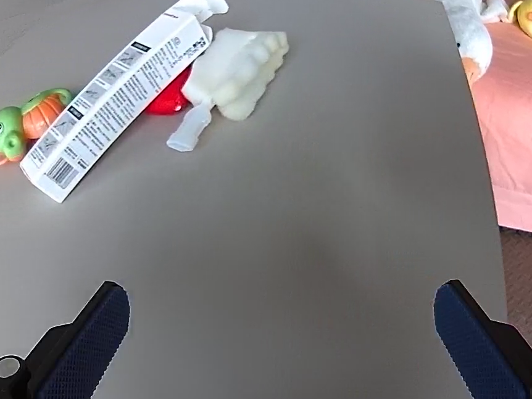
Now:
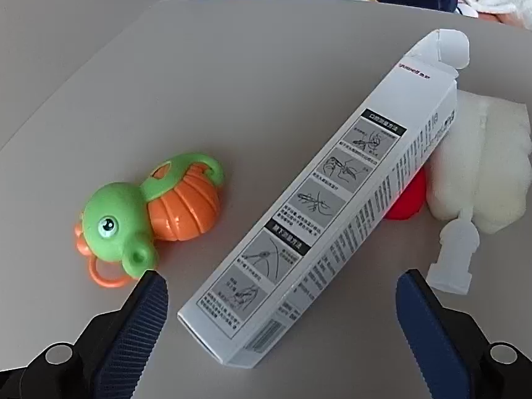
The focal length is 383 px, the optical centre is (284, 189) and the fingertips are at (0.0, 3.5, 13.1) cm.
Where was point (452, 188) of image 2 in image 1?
[196, 86]
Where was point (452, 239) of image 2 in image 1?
[189, 117]
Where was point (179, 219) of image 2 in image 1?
[39, 124]
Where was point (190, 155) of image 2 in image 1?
[54, 89]
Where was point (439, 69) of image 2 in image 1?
[188, 12]
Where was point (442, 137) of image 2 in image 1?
[196, 55]
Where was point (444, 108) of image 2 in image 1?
[186, 35]
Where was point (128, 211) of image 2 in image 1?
[9, 119]
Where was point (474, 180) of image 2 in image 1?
[217, 82]
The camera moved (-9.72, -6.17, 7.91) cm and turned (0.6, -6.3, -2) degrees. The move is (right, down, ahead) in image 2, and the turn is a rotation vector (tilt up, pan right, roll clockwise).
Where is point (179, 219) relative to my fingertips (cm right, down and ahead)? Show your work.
Match in image 1: (39, 124)
Lens distortion: too large to triangulate
Depth by eye ≈ 16.0 cm
Right of the camera = (x - centre x) · depth / focal length = (179 - 284) · 16.0 / 383 = -4.4 cm
Down from the camera = (y - centre y) · depth / focal length = (219 - 189) · 16.0 / 383 = 1.3 cm
From the fingertips = (right, down, depth) - fingertips = (-4.4, 1.3, 16.0) - (0.0, 3.5, 13.1) = (-4.4, -2.2, 2.9) cm
Between the fingers? no
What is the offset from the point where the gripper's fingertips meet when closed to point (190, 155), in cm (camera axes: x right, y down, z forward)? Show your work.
Match in image 1: (54, 89)
Lens distortion: too large to triangulate
Depth by eye ≈ 18.1 cm
Right of the camera ≈ -4.6 cm
Down from the camera ≈ -1.7 cm
From the fingertips = (right, down, depth) - fingertips = (-4.6, -1.7, 18.1) - (0.0, 3.5, 13.1) = (-4.6, -5.2, 5.0) cm
Between the fingers? no
